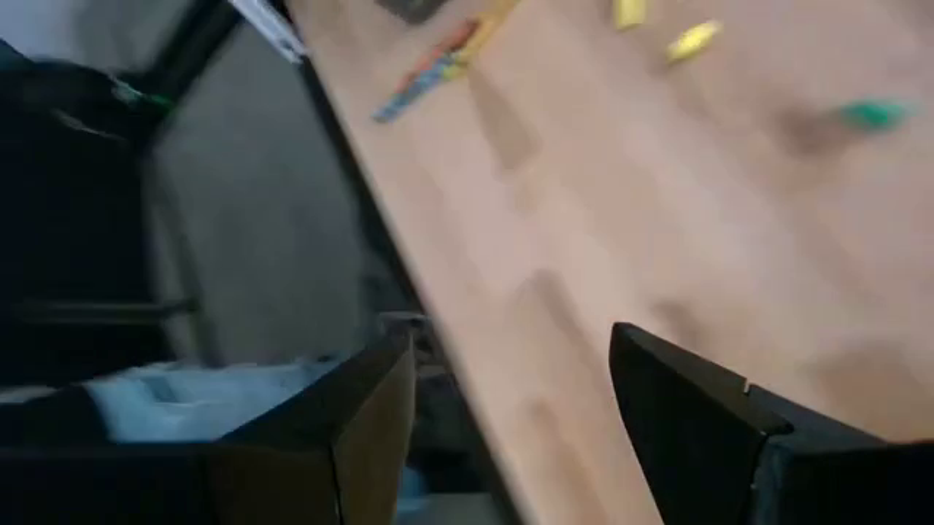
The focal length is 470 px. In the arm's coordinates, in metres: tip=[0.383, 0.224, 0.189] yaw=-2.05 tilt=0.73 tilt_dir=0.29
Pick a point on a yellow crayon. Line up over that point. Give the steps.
Yellow crayon: at (698, 35)
Where the gripper would land: (671, 335)
Error right in the image ≈ 0.026 m
Error up in the image ≈ 0.176 m
Image right, in the arm's axes = (cos(yaw), sin(yaw)) = (cos(-2.05), sin(-2.05)) = (-0.461, -0.887)
Image up, in the arm's axes = (-sin(yaw), cos(yaw)) = (0.887, -0.461)
Move = error right * image right + error up * image up = 0.026 * (-0.461, -0.887) + 0.176 * (0.887, -0.461) = (0.144, -0.104) m
Target = tip + move = (0.383, 0.224) + (0.144, -0.104) = (0.527, 0.120) m
Length of the move = sqrt(0.144^2 + (-0.104)^2) = 0.178 m
Lined up before the move (within 0.02 m)? 0.178 >= 0.02, so no
